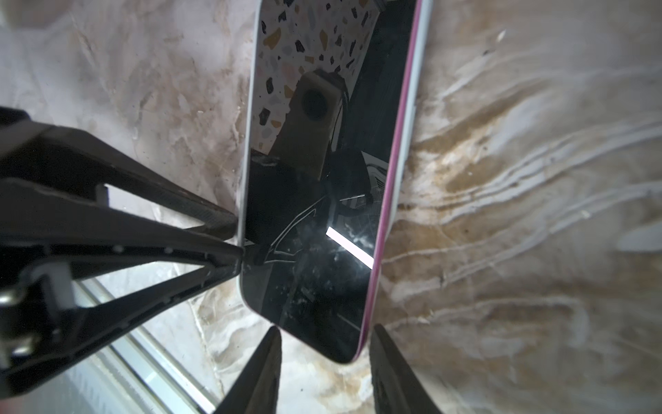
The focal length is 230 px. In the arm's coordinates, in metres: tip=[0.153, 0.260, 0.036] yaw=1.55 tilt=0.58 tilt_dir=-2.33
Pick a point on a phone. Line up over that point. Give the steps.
Phone: at (339, 55)
Spot straight below the gripper: (329, 330)
Offset right in the picture ≈ 0.003 m
Offset up in the picture ≈ 0.105 m
Picture right, in the arm's axes = (cos(yaw), sin(yaw)) = (cos(1.55), sin(1.55)) = (0.021, 1.000)
Picture up, in the arm's axes = (-sin(yaw), cos(yaw)) = (-1.000, 0.021)
Move = offset right × picture right + offset up × picture up = 0.003 × (0.021, 1.000) + 0.105 × (-1.000, 0.021) = (-0.105, 0.005) m
Goal = tip + move = (0.153, 0.260) + (-0.105, 0.005) = (0.048, 0.265) m
Distance to move = √((-0.105)² + 0.005²) = 0.105 m
Lined up already (within 0.02 m)? 0.105 ≥ 0.02, so no
